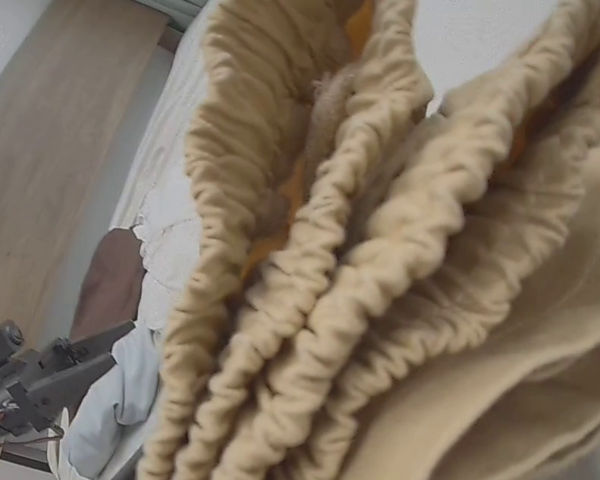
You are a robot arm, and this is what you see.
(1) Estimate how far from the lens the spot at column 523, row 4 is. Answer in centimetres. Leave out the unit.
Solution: 21
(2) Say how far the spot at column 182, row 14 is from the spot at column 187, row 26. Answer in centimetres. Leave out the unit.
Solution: 6
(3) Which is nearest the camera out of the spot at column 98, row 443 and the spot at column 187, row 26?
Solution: spot at column 98, row 443
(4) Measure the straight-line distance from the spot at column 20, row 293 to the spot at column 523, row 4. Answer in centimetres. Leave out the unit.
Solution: 106
